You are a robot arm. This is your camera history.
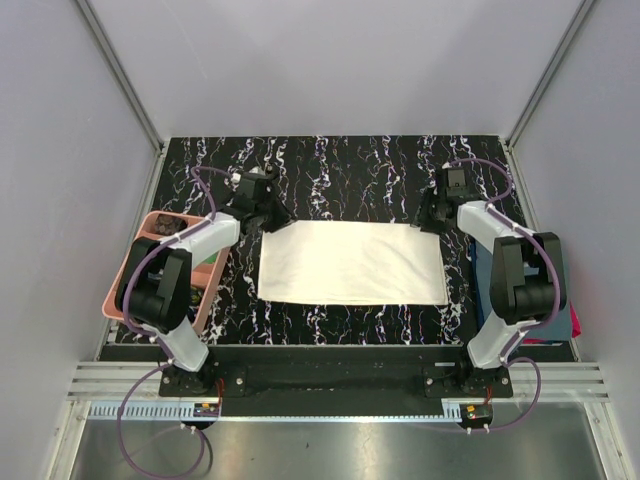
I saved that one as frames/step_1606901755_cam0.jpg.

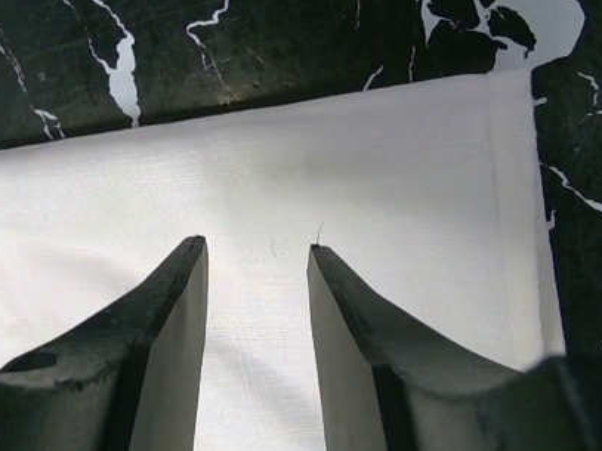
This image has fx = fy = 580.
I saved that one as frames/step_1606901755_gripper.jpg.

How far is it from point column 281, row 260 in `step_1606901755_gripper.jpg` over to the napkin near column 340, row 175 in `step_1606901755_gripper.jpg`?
3.9 centimetres.
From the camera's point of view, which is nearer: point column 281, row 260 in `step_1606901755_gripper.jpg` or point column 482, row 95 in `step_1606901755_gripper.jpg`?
Point column 482, row 95 in `step_1606901755_gripper.jpg`.
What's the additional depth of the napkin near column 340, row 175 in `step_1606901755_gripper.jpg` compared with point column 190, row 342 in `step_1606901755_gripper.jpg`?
5.7 centimetres.
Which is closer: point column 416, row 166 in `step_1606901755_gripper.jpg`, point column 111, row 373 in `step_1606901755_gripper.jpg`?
Point column 111, row 373 in `step_1606901755_gripper.jpg`.
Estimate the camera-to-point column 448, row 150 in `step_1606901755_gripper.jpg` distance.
17.3 centimetres.
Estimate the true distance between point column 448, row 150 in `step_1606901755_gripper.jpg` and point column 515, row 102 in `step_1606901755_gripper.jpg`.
2.2 centimetres.
